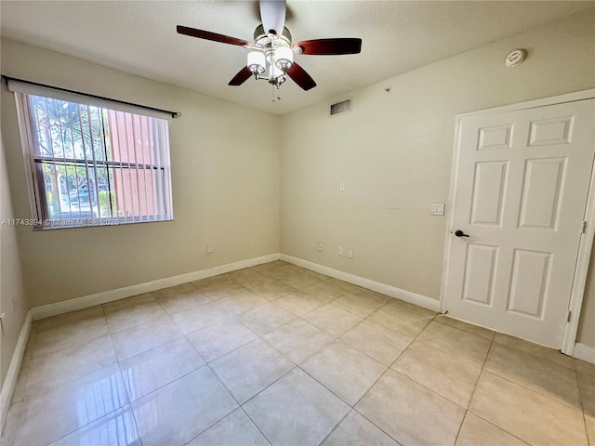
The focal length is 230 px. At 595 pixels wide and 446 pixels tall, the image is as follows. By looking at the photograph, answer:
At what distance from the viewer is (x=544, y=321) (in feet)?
6.63

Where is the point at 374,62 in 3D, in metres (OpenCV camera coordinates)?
(0.81, -1.69, 2.44)

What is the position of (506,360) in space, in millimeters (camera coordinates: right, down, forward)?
(1670, 1105, 1852)

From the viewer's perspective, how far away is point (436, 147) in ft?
8.19

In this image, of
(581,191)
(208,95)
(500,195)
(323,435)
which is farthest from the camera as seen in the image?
(208,95)

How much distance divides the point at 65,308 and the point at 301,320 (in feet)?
8.32

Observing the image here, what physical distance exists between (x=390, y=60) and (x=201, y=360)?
10.9 ft

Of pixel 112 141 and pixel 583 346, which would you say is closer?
pixel 583 346

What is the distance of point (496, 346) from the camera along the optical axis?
2033 millimetres

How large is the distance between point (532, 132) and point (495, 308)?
5.35 ft

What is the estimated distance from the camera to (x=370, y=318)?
96.9 inches

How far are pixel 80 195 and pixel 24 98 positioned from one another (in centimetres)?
95

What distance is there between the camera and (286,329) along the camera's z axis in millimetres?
2252

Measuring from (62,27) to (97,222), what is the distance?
1.78 meters

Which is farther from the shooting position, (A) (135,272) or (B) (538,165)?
(A) (135,272)

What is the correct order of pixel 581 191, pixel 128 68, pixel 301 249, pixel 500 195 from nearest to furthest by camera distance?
1. pixel 581 191
2. pixel 500 195
3. pixel 128 68
4. pixel 301 249

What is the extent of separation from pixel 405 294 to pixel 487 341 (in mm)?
867

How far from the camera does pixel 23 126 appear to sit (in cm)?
215

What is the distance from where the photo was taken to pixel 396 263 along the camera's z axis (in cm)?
291

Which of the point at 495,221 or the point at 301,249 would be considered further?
the point at 301,249

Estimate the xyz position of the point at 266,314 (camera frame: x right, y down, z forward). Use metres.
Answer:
(-0.34, 1.00, 2.52)

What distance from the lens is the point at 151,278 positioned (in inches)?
120

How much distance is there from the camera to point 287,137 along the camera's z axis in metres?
4.09
